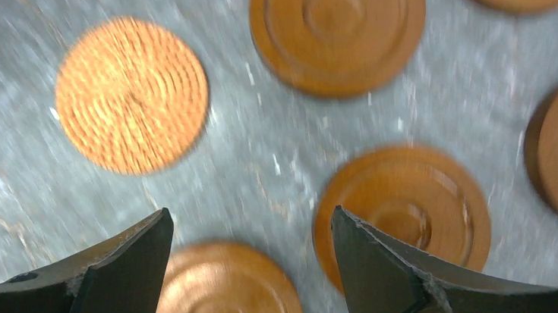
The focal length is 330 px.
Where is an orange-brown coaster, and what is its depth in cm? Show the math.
Position in the image: (132, 82)
Opposite edges: (72, 49), (191, 145)
Size in the image = √((191 − 72)² + (145 − 49)²) = 153 px
Physical size ≈ 9.9 cm
Distance from the camera = focal length × physical size / size in the image = 330 × 9.9 / 153 = 21.4 cm
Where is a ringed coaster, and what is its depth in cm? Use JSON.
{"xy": [557, 157], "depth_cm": 20.1}
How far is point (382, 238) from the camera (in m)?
0.104
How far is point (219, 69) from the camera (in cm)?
21.4
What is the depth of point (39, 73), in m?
0.216
